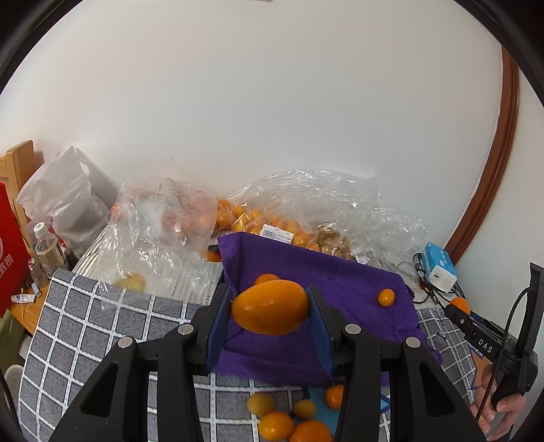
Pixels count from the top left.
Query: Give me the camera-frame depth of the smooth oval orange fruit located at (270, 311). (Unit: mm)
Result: 97
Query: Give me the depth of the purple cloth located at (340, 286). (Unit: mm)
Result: 340
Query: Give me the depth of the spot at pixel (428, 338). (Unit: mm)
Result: 272
